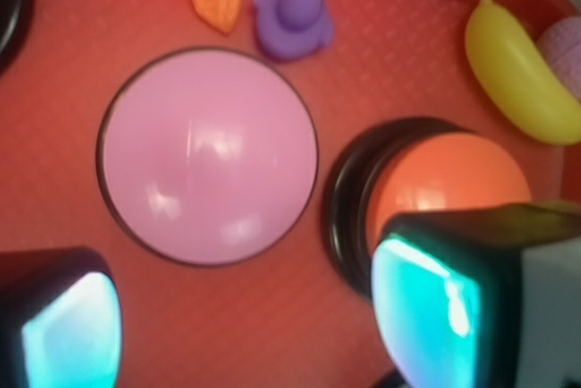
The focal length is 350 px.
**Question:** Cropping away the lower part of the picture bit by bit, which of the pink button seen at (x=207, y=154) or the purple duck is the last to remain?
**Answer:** the purple duck

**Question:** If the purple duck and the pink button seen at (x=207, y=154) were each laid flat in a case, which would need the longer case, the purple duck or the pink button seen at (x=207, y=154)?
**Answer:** the pink button

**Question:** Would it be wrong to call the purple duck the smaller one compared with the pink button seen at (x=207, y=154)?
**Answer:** no

